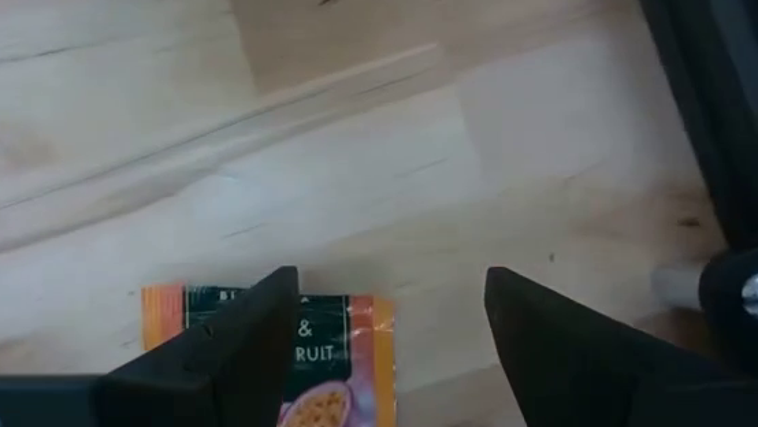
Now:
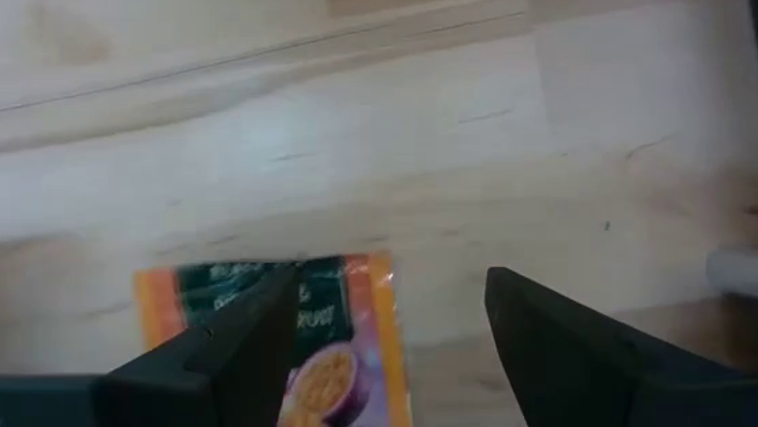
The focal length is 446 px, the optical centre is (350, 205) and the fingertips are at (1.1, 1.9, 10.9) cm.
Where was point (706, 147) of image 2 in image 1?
[633, 168]
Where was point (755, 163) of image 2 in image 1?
[681, 178]
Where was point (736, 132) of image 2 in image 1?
[659, 150]
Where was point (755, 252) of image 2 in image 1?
[690, 264]
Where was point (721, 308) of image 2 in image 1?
[670, 322]
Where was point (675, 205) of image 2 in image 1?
[612, 228]
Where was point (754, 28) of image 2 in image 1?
[658, 54]
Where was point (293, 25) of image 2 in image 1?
[226, 106]
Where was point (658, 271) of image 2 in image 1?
[607, 293]
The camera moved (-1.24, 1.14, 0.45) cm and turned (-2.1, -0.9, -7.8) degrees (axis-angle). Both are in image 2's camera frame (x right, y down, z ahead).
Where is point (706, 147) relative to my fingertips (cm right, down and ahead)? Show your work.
Same point in image 1: (633, 168)
Lens distortion: small
With the camera's turn undone = (633, 168) rotated by (2.1, 0.9, 7.8) degrees = (647, 191)
Parallax in x = 647 − 706 = -59 px
Pixels from centre = 647 − 350 = 297 px
Depth = (focal length × move right − pixels from centre × move ahead) ÷ parallax = (446 × (-1.24) − 297 × 0.45) ÷ (-59) = (-553.04 − 133.65) ÷ (-59) = -686.69 ÷ (-59) = 11.6 cm
Right of the camera = (x − centre x) × depth ÷ focal length = (706 − 350) × 11.6 ÷ 446 = 9.3 cm
Down from the camera = (y − centre y) × depth ÷ focal length = (147 − 205) × 11.6 ÷ 446 = -1.5 cm
From the fingertips = (right, down, depth) − fingertips = (9.3, -1.5, 11.6) − (1.1, 1.9, 10.9) = (8.2, -3.4, 0.7) cm
Is that point where the fingertips would close? no
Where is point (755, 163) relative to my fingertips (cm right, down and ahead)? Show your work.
Same point in image 1: (681, 178)
Lens distortion: small
With the camera's turn undone = (681, 178) rotated by (2.1, 0.9, 7.8) degrees = (694, 207)
Parallax in x = 694 − 755 = -61 px
Pixels from centre = 694 − 350 = 344 px
Depth = (focal length × move right − pixels from centre × move ahead) ÷ parallax = (446 × (-1.24) − 344 × 0.45) ÷ (-61) = (-553.04 − 154.8) ÷ (-61) = -707.84 ÷ (-61) = 11.6 cm
Right of the camera ≈ 10.7 cm
Down from the camera ≈ -1.1 cm
From the fingertips = (right, down, depth) − fingertips = (10.7, -1.1, 11.6) − (1.1, 1.9, 10.9) = (9.6, -3.0, 0.7) cm
Is that point where the fingertips would close? no
